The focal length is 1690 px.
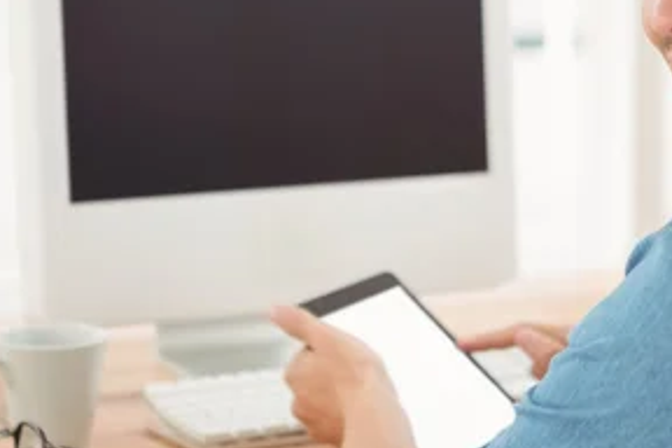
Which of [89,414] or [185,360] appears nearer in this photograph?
[89,414]

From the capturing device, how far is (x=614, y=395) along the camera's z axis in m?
1.03

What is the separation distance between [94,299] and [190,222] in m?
0.13

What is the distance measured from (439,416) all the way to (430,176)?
46 centimetres

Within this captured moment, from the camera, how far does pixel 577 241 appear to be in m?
3.77

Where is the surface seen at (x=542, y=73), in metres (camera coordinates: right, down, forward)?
(0.52, -0.38, 4.19)

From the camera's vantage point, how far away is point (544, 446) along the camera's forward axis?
41.9 inches

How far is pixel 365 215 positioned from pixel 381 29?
21 centimetres

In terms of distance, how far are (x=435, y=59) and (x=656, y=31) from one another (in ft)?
2.39

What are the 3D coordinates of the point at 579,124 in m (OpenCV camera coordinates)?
(0.53, -0.22, 3.67)

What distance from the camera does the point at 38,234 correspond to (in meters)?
1.77

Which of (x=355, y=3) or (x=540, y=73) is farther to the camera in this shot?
(x=540, y=73)

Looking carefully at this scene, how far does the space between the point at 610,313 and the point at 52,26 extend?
0.86 metres

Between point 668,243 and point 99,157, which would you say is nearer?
point 668,243

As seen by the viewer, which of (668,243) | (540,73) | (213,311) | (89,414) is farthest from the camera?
(540,73)

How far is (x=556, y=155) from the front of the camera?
3989 mm

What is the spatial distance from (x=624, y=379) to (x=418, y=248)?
0.93 m

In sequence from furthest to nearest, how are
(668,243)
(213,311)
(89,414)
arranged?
(213,311)
(89,414)
(668,243)

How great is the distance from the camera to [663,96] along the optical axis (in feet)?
11.5

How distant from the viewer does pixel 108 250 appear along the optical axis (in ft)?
5.88

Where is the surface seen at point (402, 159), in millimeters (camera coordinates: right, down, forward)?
(76, -74, 1935)

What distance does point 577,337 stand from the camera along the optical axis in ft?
3.60

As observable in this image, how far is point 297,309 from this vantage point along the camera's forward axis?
61.7 inches
